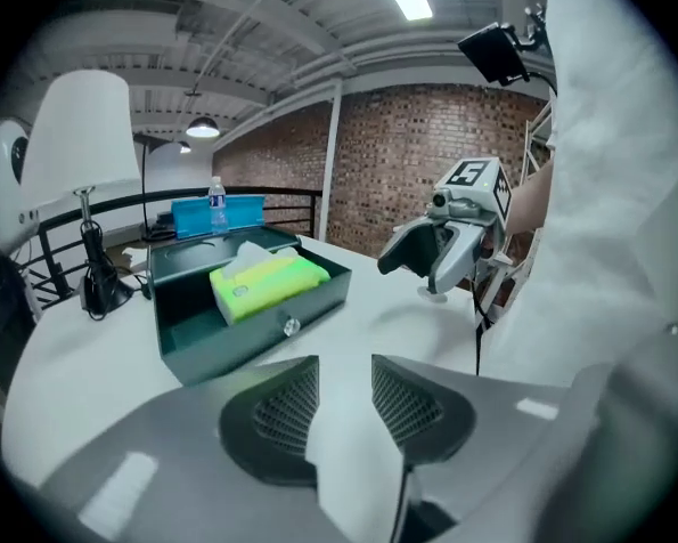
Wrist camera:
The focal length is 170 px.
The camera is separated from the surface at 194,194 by 1.12 meters.
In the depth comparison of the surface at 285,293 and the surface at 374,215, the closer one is the surface at 285,293.
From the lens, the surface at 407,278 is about 0.39 meters away.
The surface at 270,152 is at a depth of 2.85 meters.
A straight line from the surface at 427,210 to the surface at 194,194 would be 1.70 meters long.
